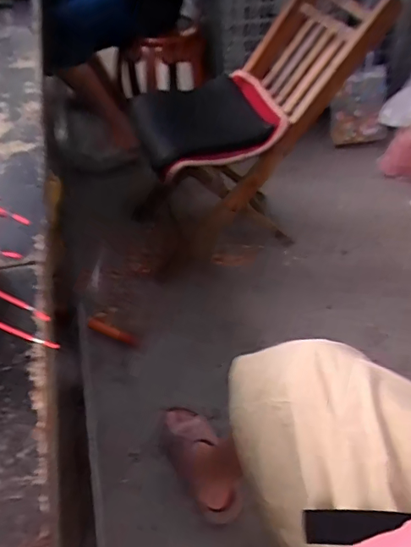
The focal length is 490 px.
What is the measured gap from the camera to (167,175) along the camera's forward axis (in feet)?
3.673

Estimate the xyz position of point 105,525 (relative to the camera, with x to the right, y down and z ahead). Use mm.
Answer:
(-175, 439, 823)

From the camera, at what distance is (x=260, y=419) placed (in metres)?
0.678

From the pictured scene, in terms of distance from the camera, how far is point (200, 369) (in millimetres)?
1126

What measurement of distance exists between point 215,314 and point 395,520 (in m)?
0.756

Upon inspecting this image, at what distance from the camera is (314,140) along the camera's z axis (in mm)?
1586

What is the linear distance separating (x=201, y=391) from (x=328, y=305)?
1.328 ft

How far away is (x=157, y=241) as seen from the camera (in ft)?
4.478

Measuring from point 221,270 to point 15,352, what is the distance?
87.0 centimetres

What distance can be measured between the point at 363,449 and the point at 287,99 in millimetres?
992

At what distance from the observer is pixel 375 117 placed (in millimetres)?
1646

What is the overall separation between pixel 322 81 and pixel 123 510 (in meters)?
1.020

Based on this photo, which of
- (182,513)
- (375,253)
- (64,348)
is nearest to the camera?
(182,513)

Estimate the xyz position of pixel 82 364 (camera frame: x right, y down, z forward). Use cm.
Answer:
(-26.7, 19.8, 104.0)

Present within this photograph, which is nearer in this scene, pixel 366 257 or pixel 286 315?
pixel 286 315

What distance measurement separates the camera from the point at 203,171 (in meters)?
1.107

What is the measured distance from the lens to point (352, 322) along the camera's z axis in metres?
1.224

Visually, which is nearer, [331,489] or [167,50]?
[331,489]

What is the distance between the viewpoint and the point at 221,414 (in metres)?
1.048

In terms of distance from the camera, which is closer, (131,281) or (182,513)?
(182,513)

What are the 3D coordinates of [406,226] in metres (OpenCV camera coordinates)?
(0.598, -0.140, 1.494)

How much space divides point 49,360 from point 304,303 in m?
0.867

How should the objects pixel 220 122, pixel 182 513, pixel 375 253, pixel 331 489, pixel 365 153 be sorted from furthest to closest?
pixel 365 153 > pixel 375 253 > pixel 220 122 > pixel 182 513 > pixel 331 489
